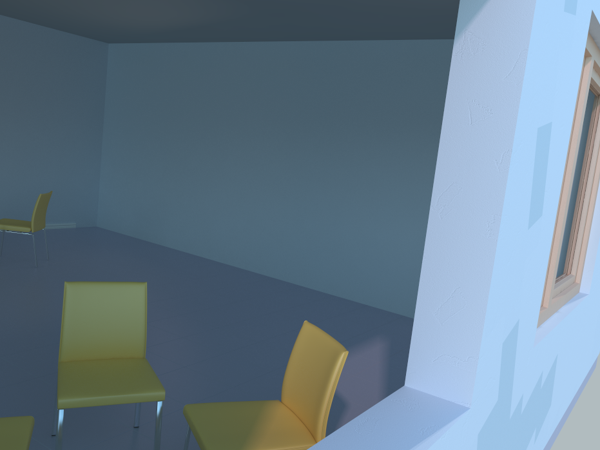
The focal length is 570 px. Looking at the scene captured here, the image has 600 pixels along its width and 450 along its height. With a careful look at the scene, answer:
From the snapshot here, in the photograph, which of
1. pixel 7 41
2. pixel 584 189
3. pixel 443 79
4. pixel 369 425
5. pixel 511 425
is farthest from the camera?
pixel 7 41

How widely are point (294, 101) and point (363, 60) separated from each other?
2.80 feet

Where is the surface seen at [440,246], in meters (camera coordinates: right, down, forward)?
(0.39, 0.06, 1.60)

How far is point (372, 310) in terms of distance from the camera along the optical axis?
5.24 m

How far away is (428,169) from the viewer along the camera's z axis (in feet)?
16.7

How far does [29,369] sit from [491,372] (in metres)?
2.57

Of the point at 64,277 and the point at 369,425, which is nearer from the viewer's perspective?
the point at 369,425

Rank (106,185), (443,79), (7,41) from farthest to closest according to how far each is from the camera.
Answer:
(106,185)
(7,41)
(443,79)

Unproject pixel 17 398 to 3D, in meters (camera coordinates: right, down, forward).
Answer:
(-1.39, 0.86, 2.83)

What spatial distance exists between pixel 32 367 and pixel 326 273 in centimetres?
305

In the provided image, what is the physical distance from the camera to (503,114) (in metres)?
1.49

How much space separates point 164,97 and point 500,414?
241 inches

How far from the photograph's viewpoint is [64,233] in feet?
23.8

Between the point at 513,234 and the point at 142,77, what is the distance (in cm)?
656

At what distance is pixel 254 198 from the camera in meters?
6.24

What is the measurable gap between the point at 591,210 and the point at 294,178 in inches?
123

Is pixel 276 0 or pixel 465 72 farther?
pixel 276 0

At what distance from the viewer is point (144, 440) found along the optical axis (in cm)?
258

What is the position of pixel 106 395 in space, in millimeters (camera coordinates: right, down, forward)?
(-726, 638, 2144)

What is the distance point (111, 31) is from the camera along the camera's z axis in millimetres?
6775

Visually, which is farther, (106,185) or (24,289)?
(106,185)

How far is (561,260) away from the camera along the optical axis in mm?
3488

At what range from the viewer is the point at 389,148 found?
5326mm
